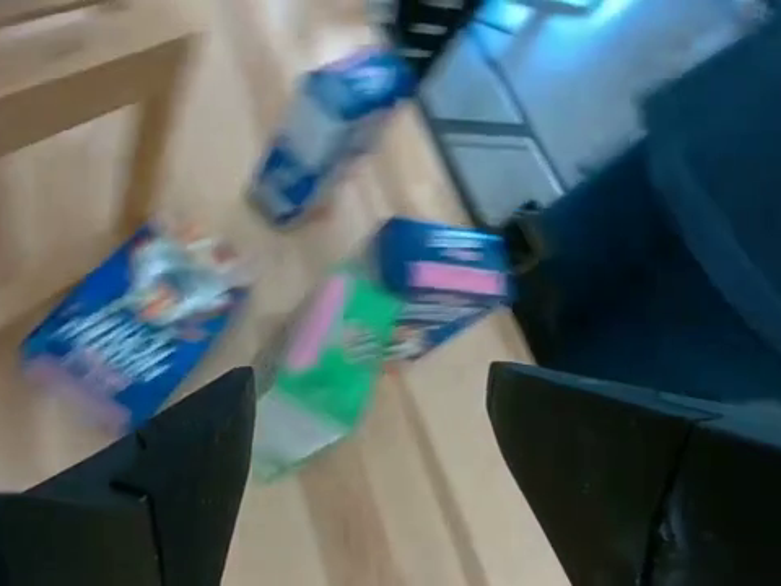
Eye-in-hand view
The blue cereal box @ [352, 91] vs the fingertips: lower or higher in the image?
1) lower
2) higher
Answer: 2) higher
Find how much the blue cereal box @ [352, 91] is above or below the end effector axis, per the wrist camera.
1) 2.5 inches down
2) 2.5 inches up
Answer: 2) 2.5 inches up
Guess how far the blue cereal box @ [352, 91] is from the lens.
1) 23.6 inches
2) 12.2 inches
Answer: 2) 12.2 inches
